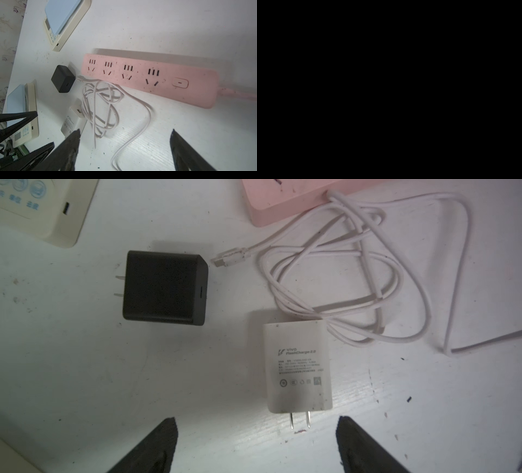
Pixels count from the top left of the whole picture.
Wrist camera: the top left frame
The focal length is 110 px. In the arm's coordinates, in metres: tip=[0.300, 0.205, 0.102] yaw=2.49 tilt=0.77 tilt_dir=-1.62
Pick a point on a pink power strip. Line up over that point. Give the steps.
Pink power strip: pixel (150, 78)
Where the gripper would land: (152, 117)
Error right in the image ≈ 0.006 m
Error up in the image ≈ 0.056 m
Image right, in the arm's axes = (cos(yaw), sin(yaw)) = (cos(2.49), sin(2.49)) = (-0.795, 0.606)
Image up, in the arm's axes = (-sin(yaw), cos(yaw)) = (-0.606, -0.795)
Move = error right × image right + error up × image up = 0.006 × (-0.795, 0.606) + 0.056 × (-0.606, -0.795) = (-0.039, -0.041) m
Target = tip + move = (0.300, 0.205) + (-0.039, -0.041) = (0.261, 0.164) m
Length of the move = √((-0.039)² + (-0.041)²) = 0.057 m
Lined up already (within 0.02 m)? 0.057 ≥ 0.02, so no
